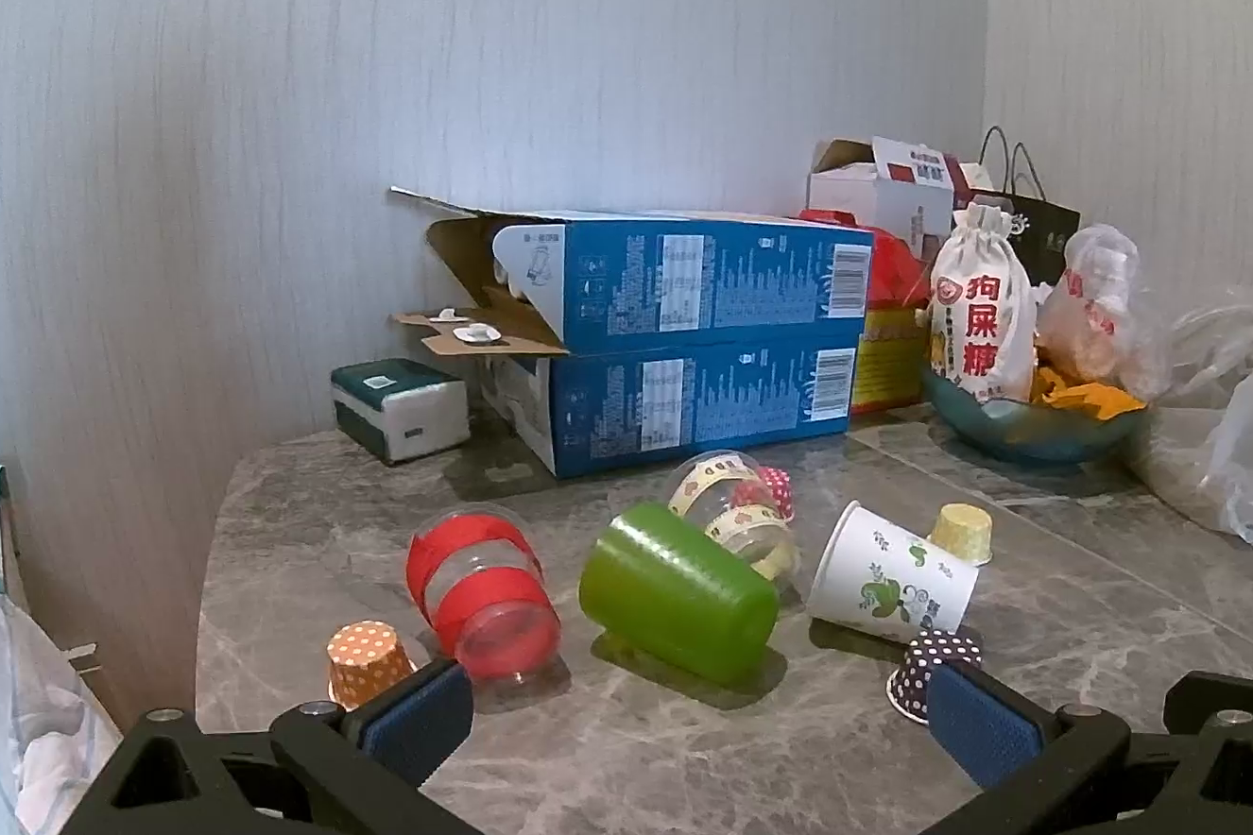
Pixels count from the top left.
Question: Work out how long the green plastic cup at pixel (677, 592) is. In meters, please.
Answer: 0.095 meters

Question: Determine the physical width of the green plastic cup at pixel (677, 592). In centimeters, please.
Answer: 6.4 centimeters

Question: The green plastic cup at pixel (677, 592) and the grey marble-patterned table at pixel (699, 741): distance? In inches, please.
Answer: 2.7 inches

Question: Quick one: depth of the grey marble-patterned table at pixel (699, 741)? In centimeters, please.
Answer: 30.6 centimeters

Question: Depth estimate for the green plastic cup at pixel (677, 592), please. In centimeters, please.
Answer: 32.4 centimeters

